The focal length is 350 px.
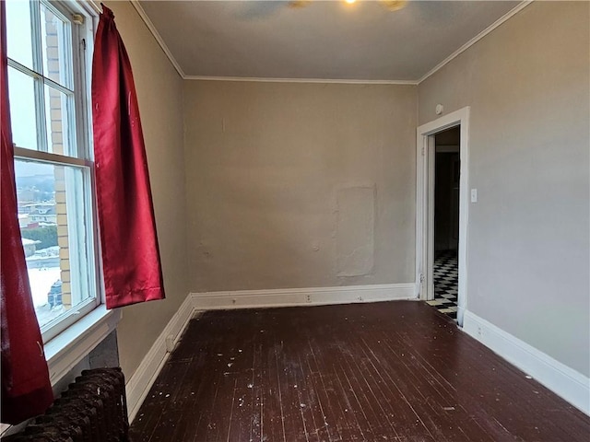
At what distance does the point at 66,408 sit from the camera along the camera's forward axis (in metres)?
1.24

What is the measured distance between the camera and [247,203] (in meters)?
3.84

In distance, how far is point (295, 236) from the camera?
3922 mm

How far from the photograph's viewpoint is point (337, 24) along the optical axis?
256 centimetres

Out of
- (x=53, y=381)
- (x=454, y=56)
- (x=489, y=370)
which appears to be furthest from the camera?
(x=454, y=56)

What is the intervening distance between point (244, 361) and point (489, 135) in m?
2.62

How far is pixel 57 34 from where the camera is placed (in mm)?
1527

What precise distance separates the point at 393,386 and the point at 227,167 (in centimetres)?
266

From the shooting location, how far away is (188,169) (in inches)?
148

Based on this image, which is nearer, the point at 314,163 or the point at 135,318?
the point at 135,318

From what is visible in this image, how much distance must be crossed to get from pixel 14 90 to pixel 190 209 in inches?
101

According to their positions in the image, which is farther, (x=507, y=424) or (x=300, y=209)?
(x=300, y=209)

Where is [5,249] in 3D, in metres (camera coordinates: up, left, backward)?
(-0.07, 0.76, -0.91)

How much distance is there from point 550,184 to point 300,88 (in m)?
2.57

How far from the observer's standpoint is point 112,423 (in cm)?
140

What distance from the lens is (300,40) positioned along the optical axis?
2.84 meters

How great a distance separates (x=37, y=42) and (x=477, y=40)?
3.03m

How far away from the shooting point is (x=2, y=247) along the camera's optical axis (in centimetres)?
90

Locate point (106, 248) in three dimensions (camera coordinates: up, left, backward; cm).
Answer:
(-13, 88, -162)

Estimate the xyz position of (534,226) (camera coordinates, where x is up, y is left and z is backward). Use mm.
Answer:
(-35, -1628, -2352)

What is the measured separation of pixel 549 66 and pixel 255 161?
264 centimetres

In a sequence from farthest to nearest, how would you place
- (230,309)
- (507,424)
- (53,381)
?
(230,309) > (507,424) > (53,381)

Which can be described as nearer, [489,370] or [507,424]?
[507,424]
